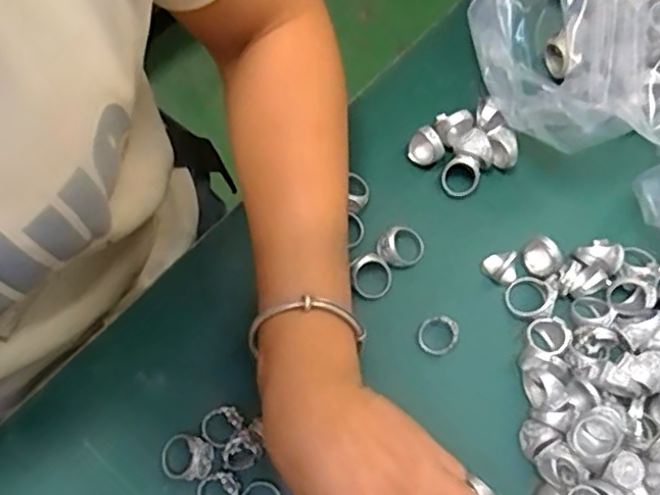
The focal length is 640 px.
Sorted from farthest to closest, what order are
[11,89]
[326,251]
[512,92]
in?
[512,92], [326,251], [11,89]

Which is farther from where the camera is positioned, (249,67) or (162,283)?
(162,283)

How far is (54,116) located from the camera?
0.23 m

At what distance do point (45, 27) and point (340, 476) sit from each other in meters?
0.22

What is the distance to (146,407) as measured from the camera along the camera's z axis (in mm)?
373

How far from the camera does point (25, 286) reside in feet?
0.86

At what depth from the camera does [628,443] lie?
0.36 meters

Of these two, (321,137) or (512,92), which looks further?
(512,92)

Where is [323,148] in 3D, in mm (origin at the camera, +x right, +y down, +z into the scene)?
(-4, -53, 346)

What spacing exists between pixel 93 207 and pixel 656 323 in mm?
320

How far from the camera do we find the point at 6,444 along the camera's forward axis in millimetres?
362

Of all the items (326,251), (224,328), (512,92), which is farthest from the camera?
(512,92)

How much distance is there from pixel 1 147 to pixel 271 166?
0.488 ft

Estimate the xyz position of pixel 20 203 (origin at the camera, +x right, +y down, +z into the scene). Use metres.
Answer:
(-0.112, -0.016, 0.234)

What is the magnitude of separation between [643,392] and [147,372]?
288 millimetres

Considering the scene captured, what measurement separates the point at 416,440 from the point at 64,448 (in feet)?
0.66

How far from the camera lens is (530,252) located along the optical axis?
0.41m

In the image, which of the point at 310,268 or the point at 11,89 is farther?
the point at 310,268

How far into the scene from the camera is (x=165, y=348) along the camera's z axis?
0.38 m

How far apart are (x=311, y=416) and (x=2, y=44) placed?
199mm

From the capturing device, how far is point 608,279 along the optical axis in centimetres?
39.6

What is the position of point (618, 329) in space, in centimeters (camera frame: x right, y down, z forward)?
(17.3, 4.9, 38.6)

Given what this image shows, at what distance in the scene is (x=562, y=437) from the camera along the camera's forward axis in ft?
1.19
